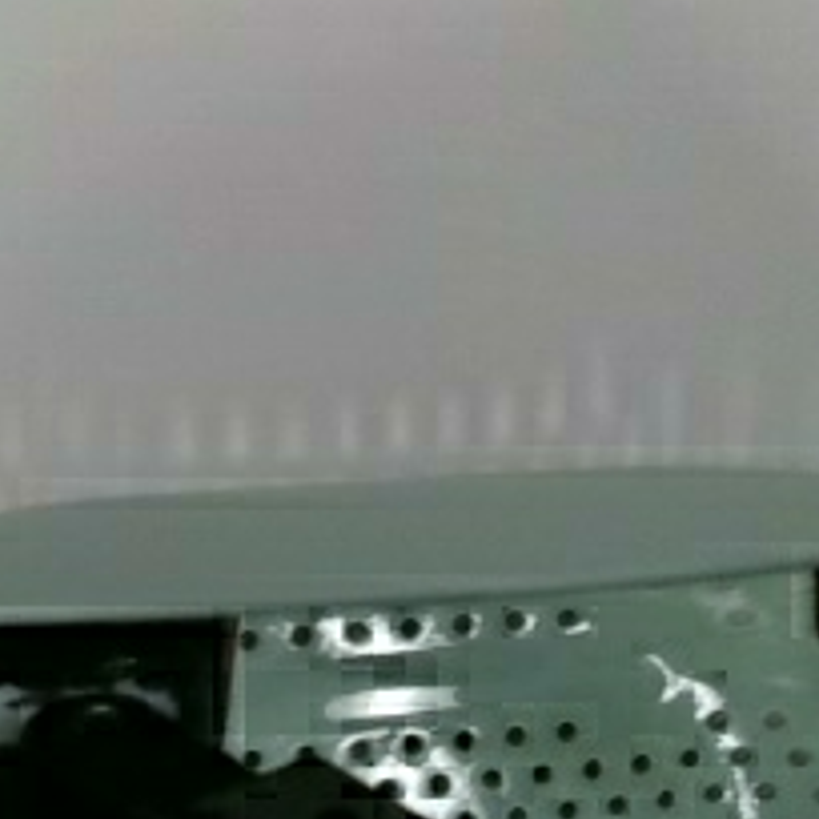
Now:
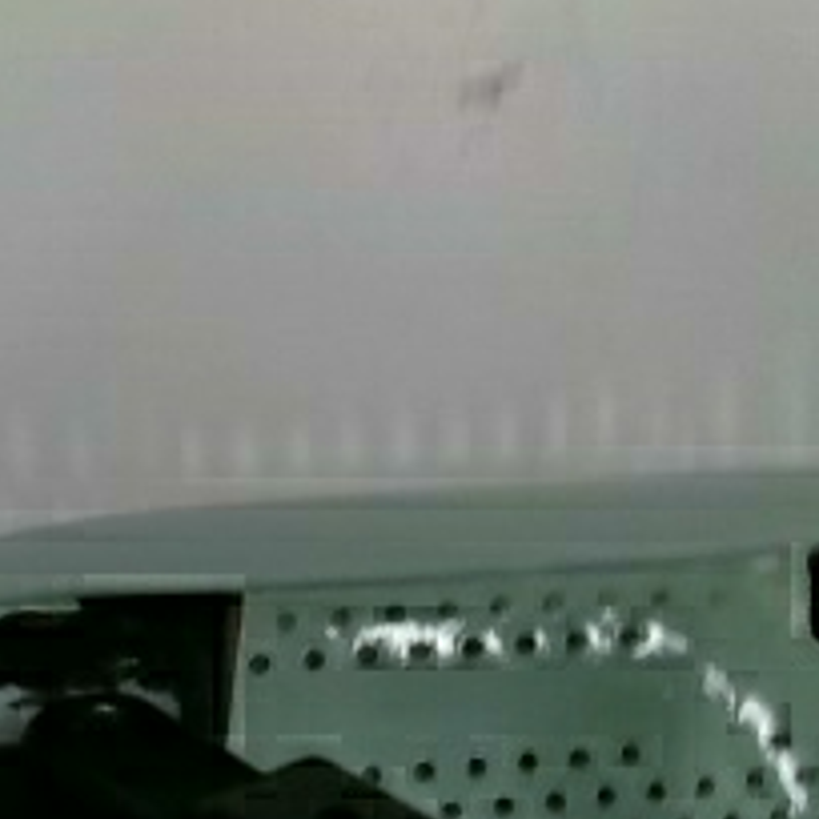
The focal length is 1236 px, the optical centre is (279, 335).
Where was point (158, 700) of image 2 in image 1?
on the gripper
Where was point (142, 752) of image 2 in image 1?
on the gripper
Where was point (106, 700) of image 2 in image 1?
on the gripper
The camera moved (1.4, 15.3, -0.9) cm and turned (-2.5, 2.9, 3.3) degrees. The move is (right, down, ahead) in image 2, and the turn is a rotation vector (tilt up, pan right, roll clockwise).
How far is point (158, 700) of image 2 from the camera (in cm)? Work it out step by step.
Same point in image 1: it moves with the camera, so can't triangulate
Estimated depth ≈ 10.9 cm
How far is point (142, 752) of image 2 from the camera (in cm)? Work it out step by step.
Same point in image 1: it moves with the camera, so can't triangulate
Estimated depth ≈ 9.8 cm
